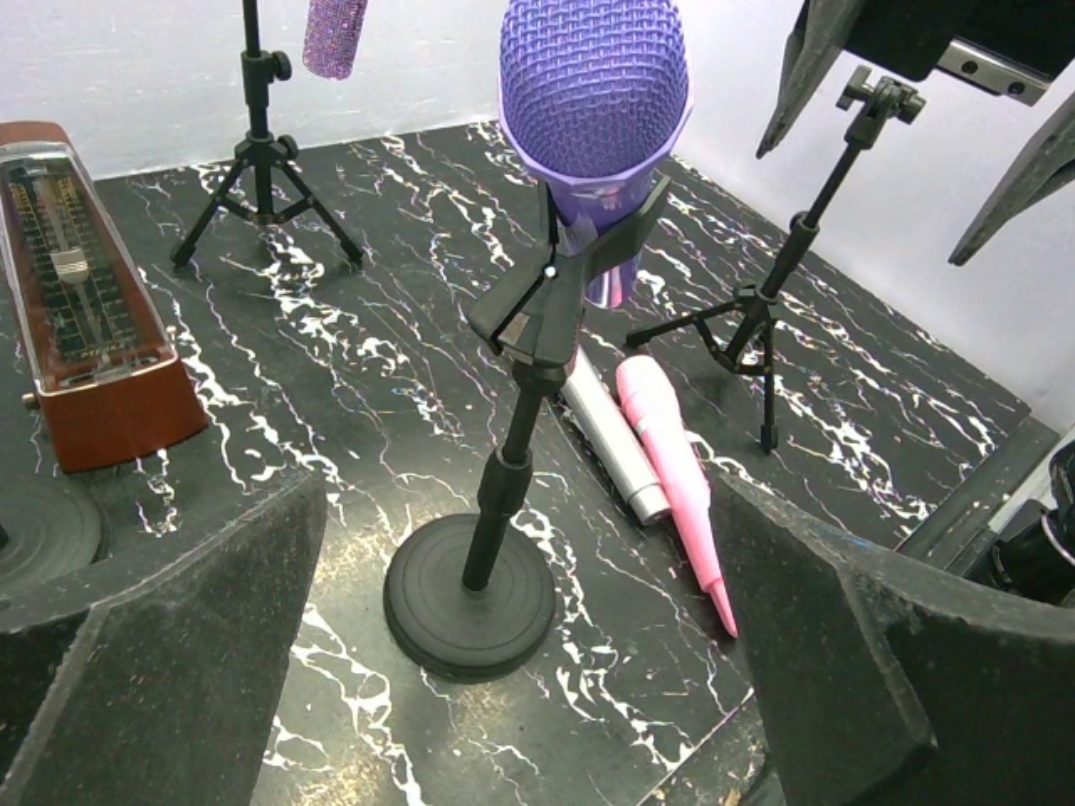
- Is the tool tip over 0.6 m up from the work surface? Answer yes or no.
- no
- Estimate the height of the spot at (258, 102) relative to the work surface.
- 0.128 m
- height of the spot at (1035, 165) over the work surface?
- 0.324 m
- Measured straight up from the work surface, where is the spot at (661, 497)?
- 0.025 m
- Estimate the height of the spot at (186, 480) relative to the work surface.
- 0.000 m
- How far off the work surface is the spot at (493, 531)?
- 0.093 m
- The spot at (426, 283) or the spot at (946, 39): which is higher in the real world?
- the spot at (946, 39)
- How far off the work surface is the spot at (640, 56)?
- 0.350 m
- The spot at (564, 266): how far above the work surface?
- 0.271 m
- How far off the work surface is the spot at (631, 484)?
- 0.024 m
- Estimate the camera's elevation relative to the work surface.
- 0.397 m
